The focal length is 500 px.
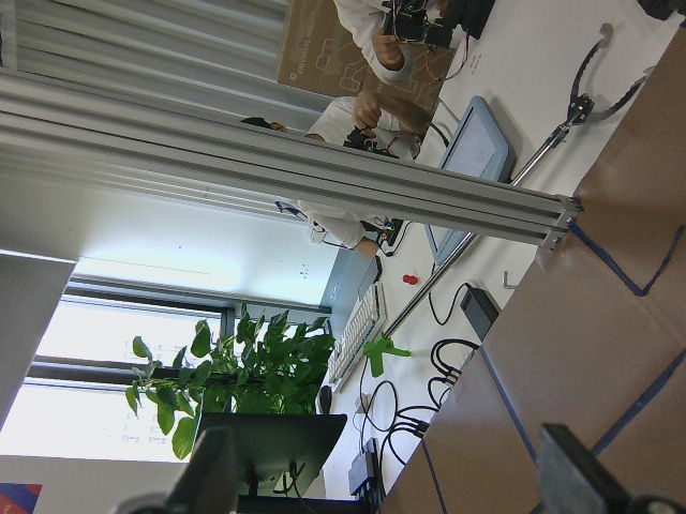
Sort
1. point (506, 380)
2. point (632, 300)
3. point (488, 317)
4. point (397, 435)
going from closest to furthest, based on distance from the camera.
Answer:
1. point (632, 300)
2. point (506, 380)
3. point (488, 317)
4. point (397, 435)

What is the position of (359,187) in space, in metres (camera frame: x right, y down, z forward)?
(0.015, -0.074, 0.536)

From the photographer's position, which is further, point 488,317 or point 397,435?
point 397,435

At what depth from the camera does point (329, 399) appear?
1654 mm

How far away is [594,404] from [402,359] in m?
0.67

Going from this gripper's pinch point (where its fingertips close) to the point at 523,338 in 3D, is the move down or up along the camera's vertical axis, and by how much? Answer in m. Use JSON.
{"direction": "down", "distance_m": 0.052}

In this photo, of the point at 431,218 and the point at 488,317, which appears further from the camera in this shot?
the point at 488,317

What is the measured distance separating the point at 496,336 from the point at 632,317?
0.23m

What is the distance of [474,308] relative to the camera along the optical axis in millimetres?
876

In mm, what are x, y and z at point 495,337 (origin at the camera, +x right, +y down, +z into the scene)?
(220, 119, 730)

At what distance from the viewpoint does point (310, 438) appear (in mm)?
1116

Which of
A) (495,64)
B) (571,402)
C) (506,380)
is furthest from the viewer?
(495,64)

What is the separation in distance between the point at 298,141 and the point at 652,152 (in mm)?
370

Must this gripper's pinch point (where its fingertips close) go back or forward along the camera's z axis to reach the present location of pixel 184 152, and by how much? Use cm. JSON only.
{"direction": "forward", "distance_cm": 32.8}

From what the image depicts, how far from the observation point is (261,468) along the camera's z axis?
1.16 metres

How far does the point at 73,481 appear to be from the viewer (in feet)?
7.85

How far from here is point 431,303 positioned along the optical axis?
1.09 m

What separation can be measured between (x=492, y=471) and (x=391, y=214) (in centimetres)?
39.9

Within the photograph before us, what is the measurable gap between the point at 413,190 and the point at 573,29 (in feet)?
1.54

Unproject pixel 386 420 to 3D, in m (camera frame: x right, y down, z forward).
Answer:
(0.100, 0.399, 1.216)

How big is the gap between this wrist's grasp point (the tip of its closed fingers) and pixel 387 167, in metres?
0.40

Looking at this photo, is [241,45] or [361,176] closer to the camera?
[361,176]

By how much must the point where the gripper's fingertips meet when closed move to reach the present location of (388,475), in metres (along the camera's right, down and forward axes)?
(0.085, 0.435, 0.961)

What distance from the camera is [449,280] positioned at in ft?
3.38

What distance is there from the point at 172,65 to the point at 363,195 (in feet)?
10.09

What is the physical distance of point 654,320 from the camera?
0.49 meters

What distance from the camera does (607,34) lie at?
2.311 ft
